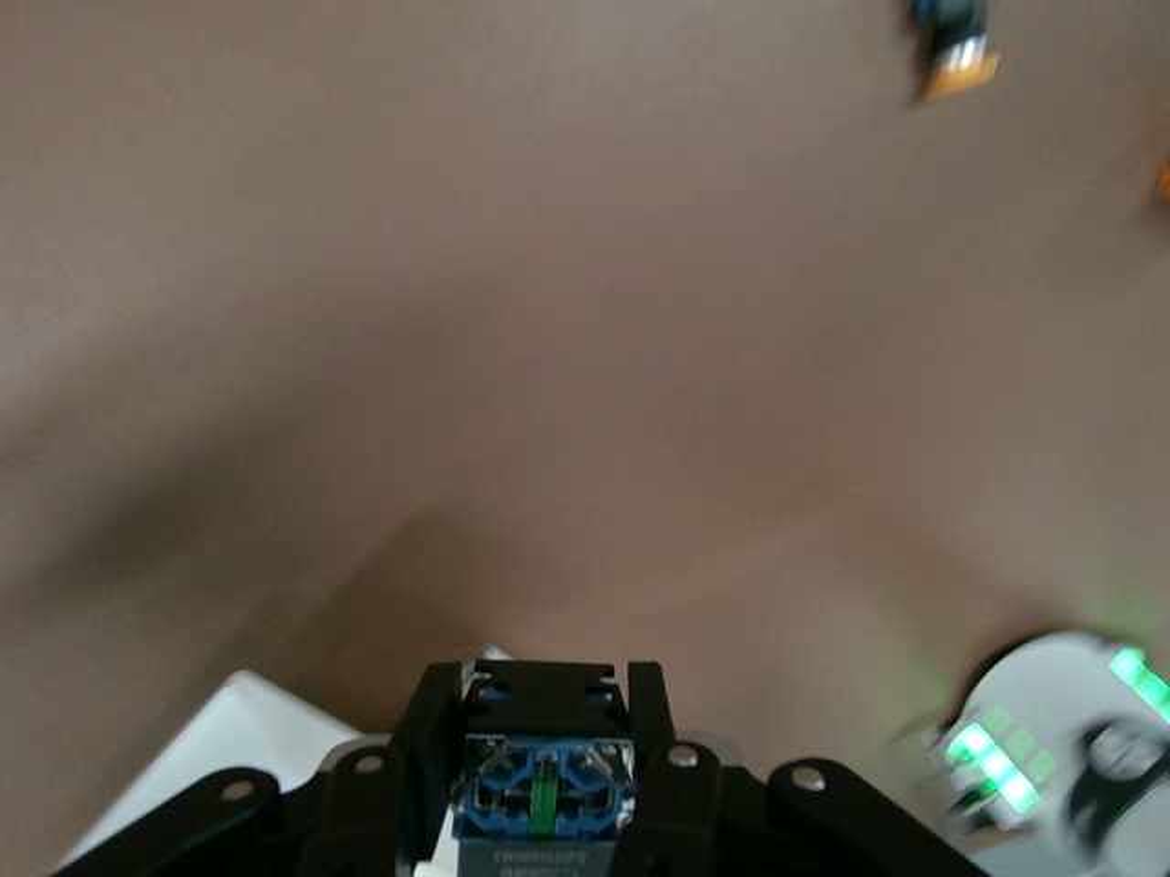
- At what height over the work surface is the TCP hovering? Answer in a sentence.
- To bring its tips level with the work surface, the hand must descend 0.330 m.
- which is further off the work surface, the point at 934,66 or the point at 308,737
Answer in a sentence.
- The one that's higher is the point at 308,737.
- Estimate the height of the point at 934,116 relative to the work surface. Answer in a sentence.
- Relative to the work surface, the height of the point at 934,116 is 0.000 m.
